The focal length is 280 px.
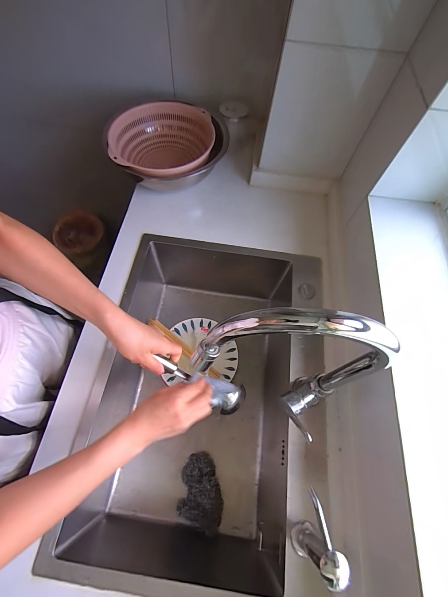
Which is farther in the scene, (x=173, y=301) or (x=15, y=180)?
(x=15, y=180)

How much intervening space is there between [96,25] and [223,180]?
53.0 centimetres

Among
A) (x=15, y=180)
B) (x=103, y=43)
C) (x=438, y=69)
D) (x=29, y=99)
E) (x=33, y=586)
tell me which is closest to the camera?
(x=33, y=586)

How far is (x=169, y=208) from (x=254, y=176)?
250 millimetres

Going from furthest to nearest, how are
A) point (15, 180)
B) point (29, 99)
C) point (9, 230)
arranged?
1. point (15, 180)
2. point (29, 99)
3. point (9, 230)

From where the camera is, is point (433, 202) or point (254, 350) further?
point (254, 350)

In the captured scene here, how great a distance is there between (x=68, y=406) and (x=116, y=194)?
1.142 metres

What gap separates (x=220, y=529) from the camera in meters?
0.612

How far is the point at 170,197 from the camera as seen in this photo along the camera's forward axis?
72.8 centimetres

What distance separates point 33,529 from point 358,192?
2.867 ft

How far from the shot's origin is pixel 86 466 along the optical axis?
0.368 meters

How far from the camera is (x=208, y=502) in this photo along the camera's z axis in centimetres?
58.6

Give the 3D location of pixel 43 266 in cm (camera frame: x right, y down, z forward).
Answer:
(-25.3, -4.5, 37.6)

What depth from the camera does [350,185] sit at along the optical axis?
72.8 cm

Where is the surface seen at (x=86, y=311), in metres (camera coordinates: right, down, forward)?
(-0.203, 0.019, 0.400)

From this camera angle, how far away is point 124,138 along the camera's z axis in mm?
726

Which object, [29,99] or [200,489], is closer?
[200,489]

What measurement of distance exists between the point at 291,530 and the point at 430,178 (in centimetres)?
68.2

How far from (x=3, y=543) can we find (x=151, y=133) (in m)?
0.882

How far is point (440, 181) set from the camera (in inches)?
21.18

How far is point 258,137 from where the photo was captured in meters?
0.864

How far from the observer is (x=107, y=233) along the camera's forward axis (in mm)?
1615

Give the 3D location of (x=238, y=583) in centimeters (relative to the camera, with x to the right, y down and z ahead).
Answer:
(2.1, 44.3, 44.4)
